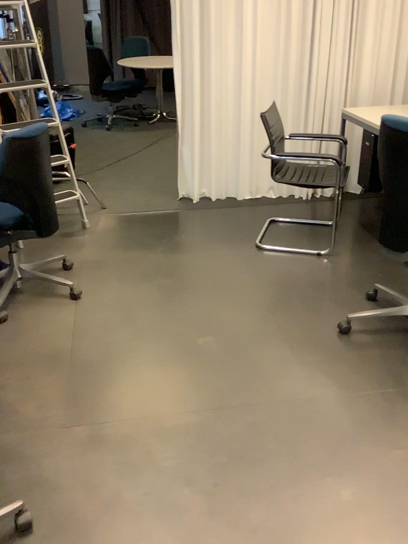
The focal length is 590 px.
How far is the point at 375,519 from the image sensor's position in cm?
184

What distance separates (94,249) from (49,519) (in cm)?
209

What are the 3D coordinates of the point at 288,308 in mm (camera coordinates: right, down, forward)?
(439, 186, 3060)

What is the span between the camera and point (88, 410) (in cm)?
233

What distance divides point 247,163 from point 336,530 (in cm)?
317

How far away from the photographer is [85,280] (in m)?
3.35

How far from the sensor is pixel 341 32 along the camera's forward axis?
416cm

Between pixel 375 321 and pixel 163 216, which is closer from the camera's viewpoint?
pixel 375 321

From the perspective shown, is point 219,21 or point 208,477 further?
point 219,21

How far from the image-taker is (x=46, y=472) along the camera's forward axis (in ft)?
6.69

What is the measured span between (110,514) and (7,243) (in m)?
1.71

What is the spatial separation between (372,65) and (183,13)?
1.45 metres

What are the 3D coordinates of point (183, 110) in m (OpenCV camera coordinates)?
(-0.16, -1.20, 4.33)

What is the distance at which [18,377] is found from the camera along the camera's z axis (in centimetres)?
253

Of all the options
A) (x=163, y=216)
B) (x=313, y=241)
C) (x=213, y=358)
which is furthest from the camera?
(x=163, y=216)

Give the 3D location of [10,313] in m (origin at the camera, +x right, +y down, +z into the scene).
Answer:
(-0.98, 0.21, 3.01)

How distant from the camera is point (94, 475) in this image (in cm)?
202

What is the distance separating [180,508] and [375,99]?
138 inches

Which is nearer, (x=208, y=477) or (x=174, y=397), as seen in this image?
(x=208, y=477)

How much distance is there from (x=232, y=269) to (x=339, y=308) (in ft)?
2.34

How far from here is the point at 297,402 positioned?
2363 millimetres

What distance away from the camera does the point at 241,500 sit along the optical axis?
1916mm

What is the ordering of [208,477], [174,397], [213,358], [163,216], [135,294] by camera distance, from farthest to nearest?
1. [163,216]
2. [135,294]
3. [213,358]
4. [174,397]
5. [208,477]
